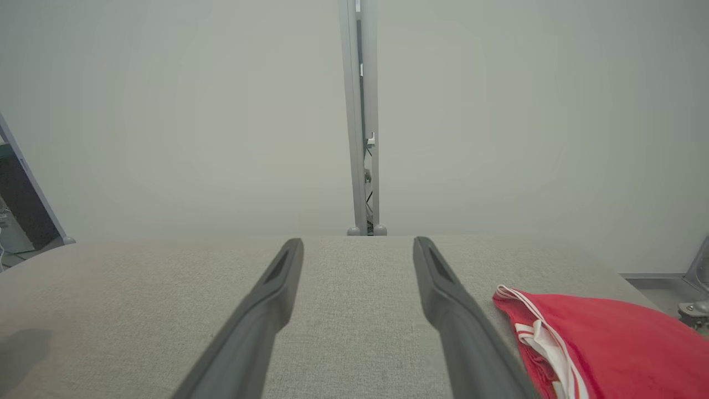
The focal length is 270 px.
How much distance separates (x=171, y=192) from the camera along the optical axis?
2.564 ft

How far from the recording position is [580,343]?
235 millimetres

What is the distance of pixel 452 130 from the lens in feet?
2.16

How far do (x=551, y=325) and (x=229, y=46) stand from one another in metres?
0.77

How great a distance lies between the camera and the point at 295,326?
29.5 centimetres

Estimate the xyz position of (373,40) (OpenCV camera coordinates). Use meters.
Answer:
(0.043, -0.397, 0.592)

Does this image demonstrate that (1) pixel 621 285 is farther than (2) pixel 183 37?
No

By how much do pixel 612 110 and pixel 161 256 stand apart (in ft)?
3.21

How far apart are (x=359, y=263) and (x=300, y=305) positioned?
0.11 m

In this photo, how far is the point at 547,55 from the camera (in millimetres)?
567

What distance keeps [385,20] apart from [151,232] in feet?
2.89

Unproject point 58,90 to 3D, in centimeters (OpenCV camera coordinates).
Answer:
(-76.2, -34.1, 66.8)

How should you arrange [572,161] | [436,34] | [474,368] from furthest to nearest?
[572,161]
[436,34]
[474,368]

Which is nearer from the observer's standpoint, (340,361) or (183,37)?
(340,361)

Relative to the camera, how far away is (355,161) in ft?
2.34

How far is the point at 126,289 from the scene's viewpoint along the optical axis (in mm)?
371

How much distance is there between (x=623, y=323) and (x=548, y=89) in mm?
556

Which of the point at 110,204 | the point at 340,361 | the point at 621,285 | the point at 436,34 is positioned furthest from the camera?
the point at 110,204

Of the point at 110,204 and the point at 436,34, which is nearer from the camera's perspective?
the point at 436,34

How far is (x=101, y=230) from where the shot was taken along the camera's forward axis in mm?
858

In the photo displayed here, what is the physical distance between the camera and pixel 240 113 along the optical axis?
67.3 centimetres

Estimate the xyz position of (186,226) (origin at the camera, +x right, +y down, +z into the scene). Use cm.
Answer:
(-50.8, 1.3, 82.8)

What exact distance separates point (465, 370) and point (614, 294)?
40.6cm
